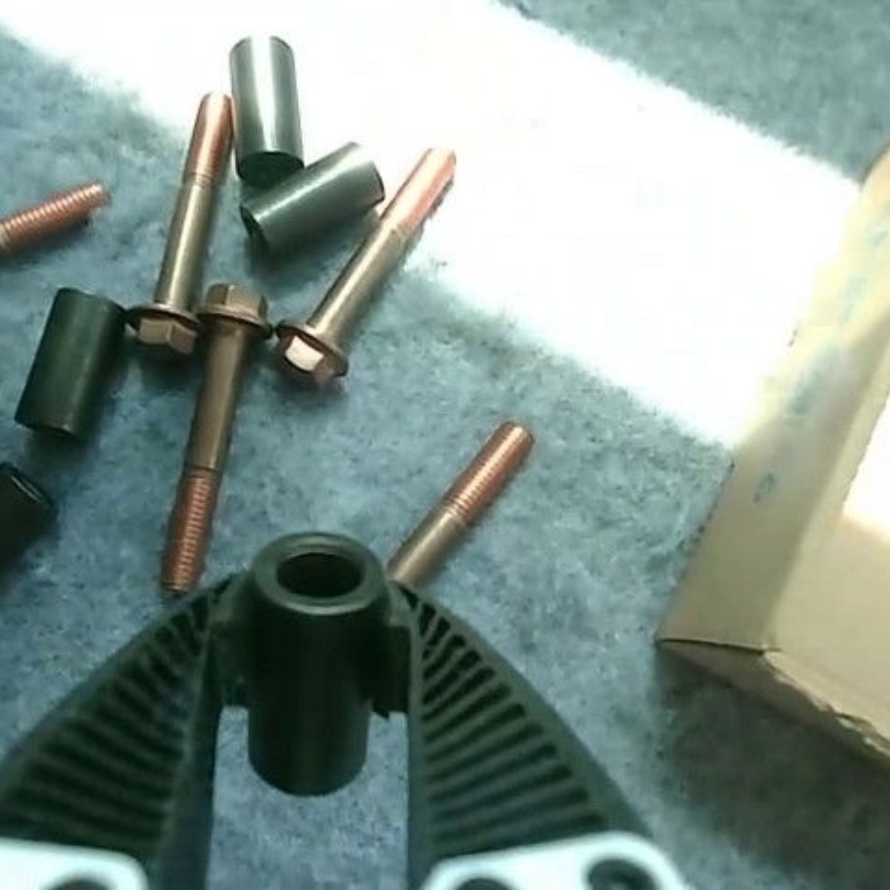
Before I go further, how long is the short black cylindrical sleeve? Roughly 3.8 cm.
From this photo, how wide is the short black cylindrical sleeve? Roughly 1.8 cm.
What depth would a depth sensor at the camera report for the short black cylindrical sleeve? Roughly 11.5 cm.
